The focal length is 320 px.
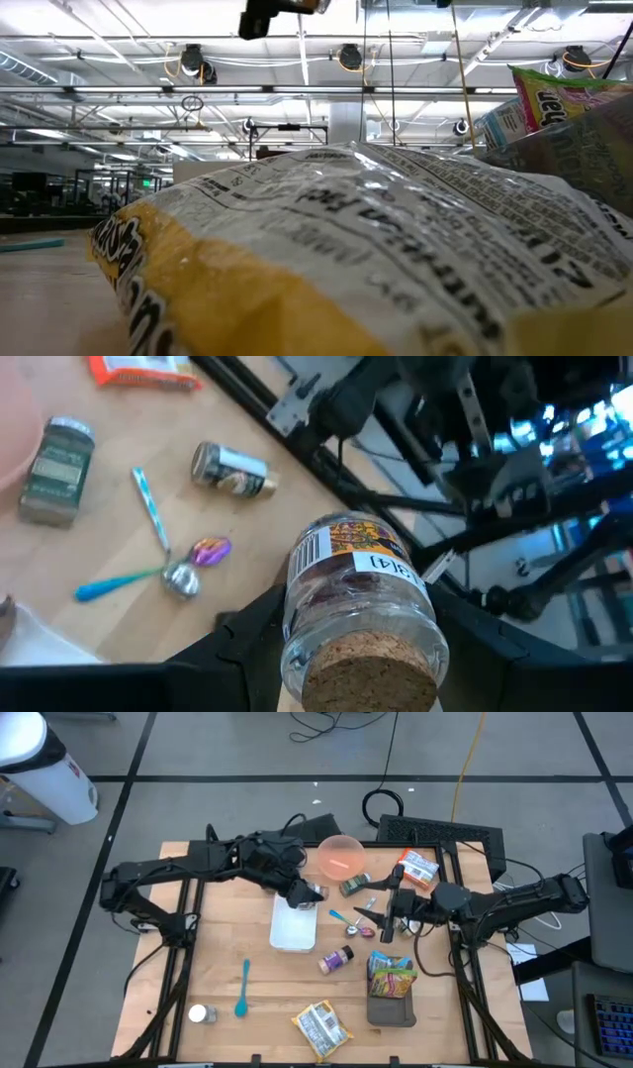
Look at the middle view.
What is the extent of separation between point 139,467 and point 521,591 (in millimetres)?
808

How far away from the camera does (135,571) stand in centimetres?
35.4

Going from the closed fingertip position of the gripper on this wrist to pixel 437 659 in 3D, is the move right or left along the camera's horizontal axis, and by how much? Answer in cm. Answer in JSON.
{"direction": "right", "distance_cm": 1.8}

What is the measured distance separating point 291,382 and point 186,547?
45.6 cm

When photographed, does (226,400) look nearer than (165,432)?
No

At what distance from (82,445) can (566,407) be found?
1.387 ft

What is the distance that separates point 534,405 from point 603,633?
400.6 cm

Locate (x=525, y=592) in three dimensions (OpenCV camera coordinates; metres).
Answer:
(0.479, 0.128, 0.736)

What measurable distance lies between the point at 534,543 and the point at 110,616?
199.51 inches

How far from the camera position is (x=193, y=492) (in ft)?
1.44

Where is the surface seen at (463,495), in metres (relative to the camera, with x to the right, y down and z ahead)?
(0.081, -0.023, 0.179)

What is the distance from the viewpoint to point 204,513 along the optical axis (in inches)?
17.28

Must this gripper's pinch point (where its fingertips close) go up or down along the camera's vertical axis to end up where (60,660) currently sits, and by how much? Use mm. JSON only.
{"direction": "down", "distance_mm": 92}

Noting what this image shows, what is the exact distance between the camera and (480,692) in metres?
0.07

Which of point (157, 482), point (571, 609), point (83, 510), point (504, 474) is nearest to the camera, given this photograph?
point (504, 474)

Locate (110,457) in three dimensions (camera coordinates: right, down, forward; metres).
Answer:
(-0.251, -0.097, 0.382)

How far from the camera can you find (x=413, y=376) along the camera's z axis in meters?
0.17

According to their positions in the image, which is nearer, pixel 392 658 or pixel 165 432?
pixel 392 658

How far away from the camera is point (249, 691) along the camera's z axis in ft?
0.20

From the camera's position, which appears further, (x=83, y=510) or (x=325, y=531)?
(x=83, y=510)

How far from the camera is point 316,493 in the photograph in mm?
613

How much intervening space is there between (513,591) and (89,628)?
82.3cm

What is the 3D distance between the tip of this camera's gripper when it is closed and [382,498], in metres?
0.54

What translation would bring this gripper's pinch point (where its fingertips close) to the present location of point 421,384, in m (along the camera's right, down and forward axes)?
(0.044, -0.101, 0.060)

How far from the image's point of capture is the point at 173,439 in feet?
1.47

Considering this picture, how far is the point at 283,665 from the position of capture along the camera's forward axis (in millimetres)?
73

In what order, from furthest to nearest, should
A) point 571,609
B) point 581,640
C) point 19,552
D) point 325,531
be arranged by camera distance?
point 571,609
point 581,640
point 19,552
point 325,531
